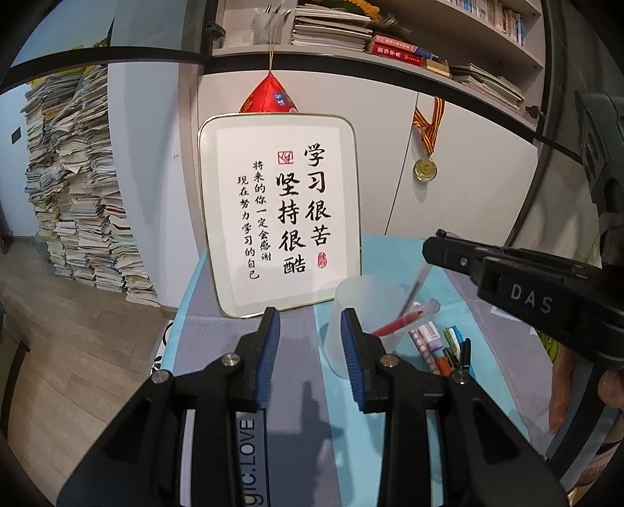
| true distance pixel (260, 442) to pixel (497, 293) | 224 mm |
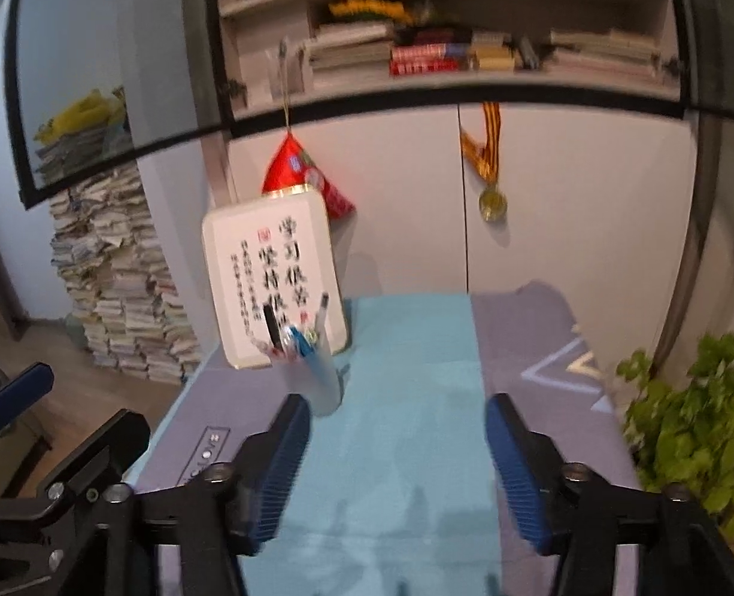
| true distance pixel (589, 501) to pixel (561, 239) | 762 mm |
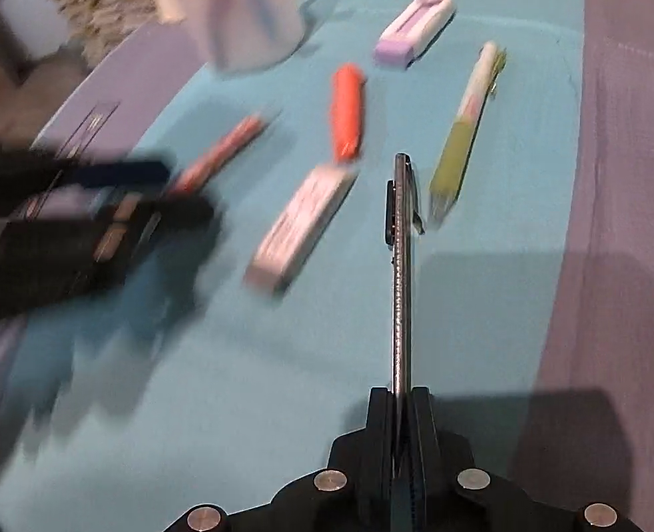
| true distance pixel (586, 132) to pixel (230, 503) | 219 mm |
